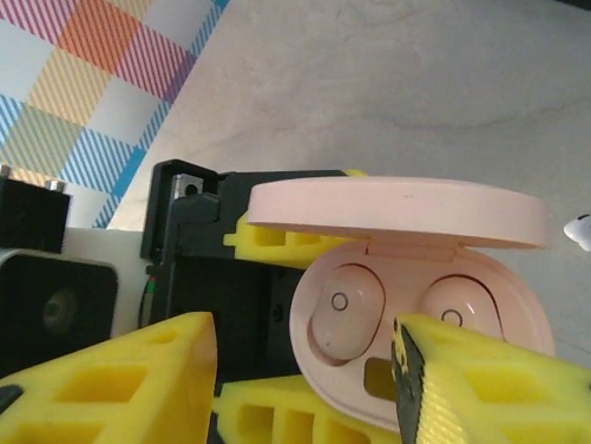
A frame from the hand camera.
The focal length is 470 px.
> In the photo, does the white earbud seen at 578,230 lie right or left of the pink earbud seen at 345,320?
right
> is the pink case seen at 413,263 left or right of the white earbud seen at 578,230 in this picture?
left
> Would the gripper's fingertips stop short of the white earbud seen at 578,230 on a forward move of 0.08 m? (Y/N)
Y
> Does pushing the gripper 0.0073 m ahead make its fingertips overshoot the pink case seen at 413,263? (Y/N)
N
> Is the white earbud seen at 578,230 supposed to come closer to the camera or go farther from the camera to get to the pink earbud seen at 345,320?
closer
